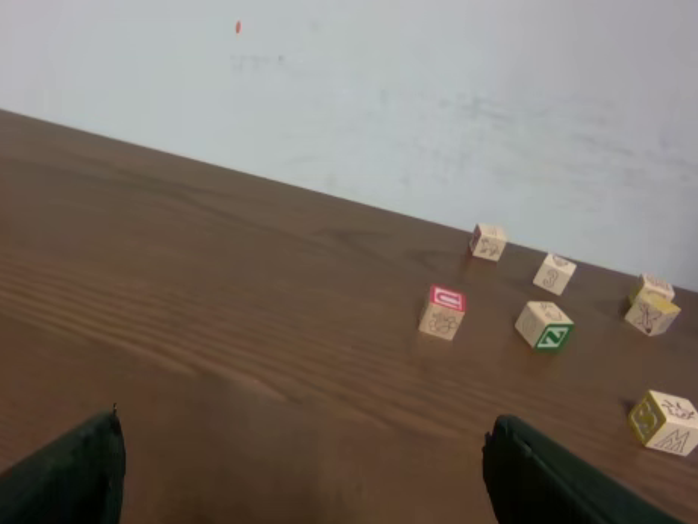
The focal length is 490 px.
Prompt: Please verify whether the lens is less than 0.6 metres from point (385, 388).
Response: Yes

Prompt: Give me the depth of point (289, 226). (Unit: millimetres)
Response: I'd say 532 millimetres.

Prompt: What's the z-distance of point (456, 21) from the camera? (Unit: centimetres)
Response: 51.6 centimetres or so.

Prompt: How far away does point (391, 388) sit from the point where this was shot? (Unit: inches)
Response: Around 14.1 inches.

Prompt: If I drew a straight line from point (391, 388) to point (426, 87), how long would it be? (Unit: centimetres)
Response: About 34.6 centimetres apart.

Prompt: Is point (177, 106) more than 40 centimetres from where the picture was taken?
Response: Yes

